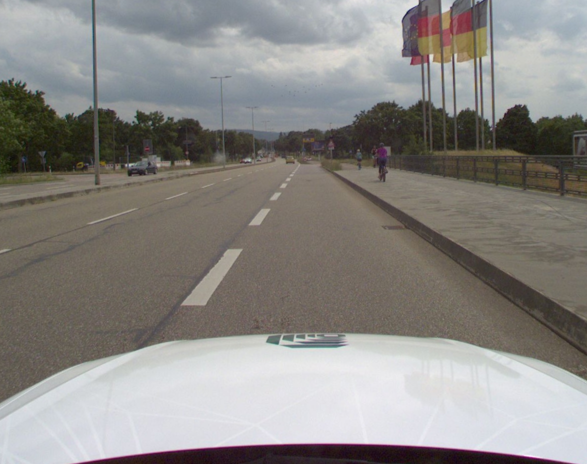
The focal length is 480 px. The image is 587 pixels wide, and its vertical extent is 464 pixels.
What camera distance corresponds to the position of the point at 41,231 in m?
10.0

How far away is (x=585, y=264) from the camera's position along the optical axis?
18.5ft

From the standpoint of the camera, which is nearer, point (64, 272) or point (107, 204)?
point (64, 272)

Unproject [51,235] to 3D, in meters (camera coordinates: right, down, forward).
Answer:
(-4.72, 0.02, 9.71)

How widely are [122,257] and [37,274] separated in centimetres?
125

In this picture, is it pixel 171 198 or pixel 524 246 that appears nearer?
pixel 524 246

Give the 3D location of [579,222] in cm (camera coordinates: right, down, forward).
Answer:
(496, -18, 842)

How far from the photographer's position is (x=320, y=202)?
15.6 meters

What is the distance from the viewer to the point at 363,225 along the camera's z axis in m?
10.6

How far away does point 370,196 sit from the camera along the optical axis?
643 inches

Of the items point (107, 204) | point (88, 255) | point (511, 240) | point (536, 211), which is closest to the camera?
point (511, 240)

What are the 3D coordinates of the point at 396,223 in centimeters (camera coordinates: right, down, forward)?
(229, -22, 1077)

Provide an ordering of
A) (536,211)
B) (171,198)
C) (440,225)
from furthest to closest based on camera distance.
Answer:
(171,198) → (536,211) → (440,225)

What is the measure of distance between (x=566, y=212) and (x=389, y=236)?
3693 millimetres

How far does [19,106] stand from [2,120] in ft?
110

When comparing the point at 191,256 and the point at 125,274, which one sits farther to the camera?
the point at 191,256

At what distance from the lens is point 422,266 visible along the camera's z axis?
6.73 m

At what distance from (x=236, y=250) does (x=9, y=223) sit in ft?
20.7

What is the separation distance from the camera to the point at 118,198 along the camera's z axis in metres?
16.8

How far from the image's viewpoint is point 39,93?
73969 mm

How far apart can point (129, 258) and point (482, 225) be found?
5.92 m

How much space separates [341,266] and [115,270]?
3060 mm

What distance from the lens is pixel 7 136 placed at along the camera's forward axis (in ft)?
135
